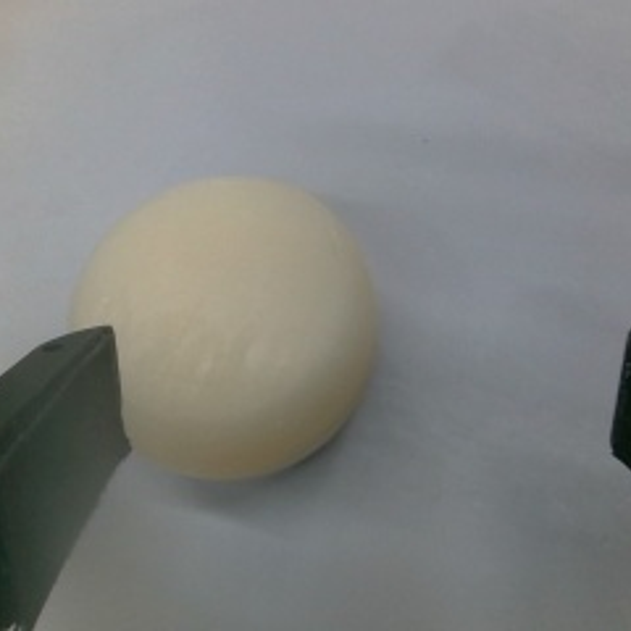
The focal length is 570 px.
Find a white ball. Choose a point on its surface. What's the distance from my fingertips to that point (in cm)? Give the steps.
Where the fingertips would meet: pixel (359, 359), depth ≈ 11.2 cm
White ball: pixel (227, 287), depth ≈ 11.8 cm
Forward = object depth - fingertip depth = 11.8 - 11.2 = 0.6 cm
Right of the fingertips ≈ -2.7 cm
Down from the fingertips ≈ -1.4 cm
Straight-line distance = √(forward² + right² + down²) = √(0.6² + (-2.7)² + (-1.4)²) = 3.1 cm
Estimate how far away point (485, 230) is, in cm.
15.8
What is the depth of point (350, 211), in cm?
16.5
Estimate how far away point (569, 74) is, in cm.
17.8
